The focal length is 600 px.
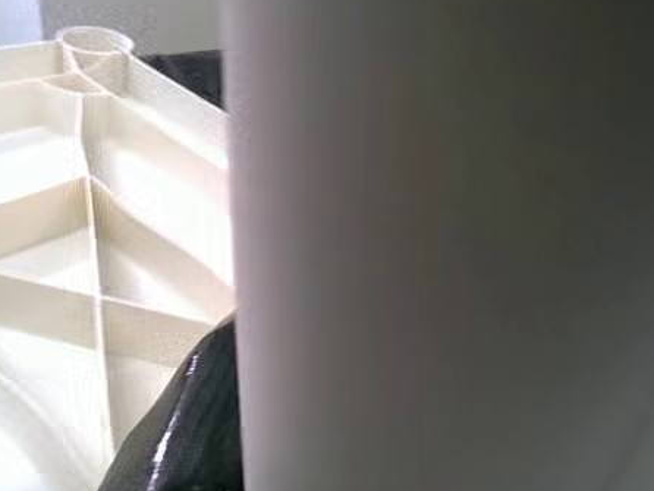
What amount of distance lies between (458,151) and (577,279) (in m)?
0.014

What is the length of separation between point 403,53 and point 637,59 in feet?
0.051

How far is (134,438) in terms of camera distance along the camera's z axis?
0.063m

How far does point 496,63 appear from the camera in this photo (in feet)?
0.134

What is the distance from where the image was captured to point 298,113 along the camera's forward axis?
49 mm

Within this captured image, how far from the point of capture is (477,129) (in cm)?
4.2

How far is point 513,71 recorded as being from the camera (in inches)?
1.60

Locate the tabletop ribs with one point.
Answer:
(8, 204)

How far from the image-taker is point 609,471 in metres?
0.054

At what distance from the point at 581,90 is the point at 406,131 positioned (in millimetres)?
12

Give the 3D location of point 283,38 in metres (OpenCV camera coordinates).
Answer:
(-0.003, -0.017, 0.048)

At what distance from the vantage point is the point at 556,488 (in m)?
0.054

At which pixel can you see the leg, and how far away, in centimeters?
[505, 279], 4.6 centimeters

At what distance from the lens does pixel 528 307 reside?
0.047m

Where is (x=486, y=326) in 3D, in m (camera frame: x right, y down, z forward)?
(0.013, 0.007, 0.048)
